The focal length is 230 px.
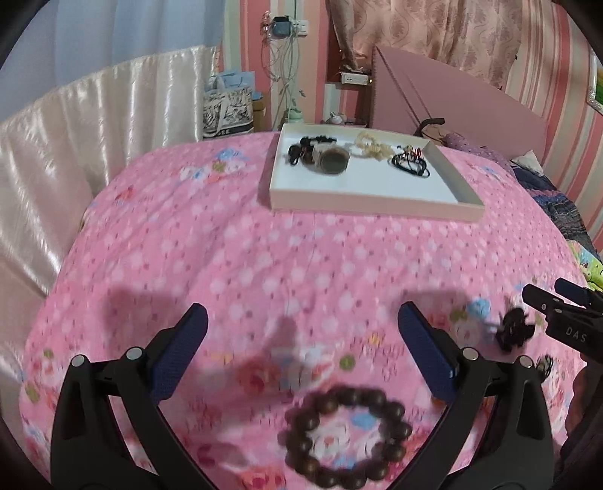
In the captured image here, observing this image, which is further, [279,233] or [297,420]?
[279,233]

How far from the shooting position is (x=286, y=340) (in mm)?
185

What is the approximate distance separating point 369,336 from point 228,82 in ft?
3.879

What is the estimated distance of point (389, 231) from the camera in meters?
0.278

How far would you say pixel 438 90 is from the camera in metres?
0.950

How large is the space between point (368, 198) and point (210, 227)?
196 millimetres

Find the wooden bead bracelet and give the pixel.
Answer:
(345, 437)

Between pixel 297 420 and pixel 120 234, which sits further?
pixel 120 234

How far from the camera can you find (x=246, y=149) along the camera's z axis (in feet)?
1.315

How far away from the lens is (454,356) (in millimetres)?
62

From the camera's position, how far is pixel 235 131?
0.782 meters

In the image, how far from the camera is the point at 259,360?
17.1 centimetres

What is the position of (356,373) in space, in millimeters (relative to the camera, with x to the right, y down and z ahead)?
(45, 109, 165)

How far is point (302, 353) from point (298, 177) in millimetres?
255

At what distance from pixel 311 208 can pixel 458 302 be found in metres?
0.210

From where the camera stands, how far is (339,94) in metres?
1.084

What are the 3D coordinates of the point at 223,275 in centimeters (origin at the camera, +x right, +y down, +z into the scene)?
(-7.8, 3.5, 22.5)

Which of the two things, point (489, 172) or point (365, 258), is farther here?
point (489, 172)
